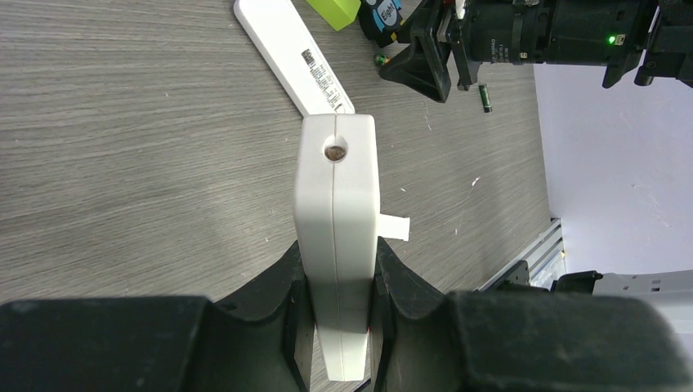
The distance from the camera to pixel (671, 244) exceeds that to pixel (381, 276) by 52.2 cm.
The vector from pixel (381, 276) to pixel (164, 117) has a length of 20.6 cm.
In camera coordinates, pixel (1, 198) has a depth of 18.2 cm.
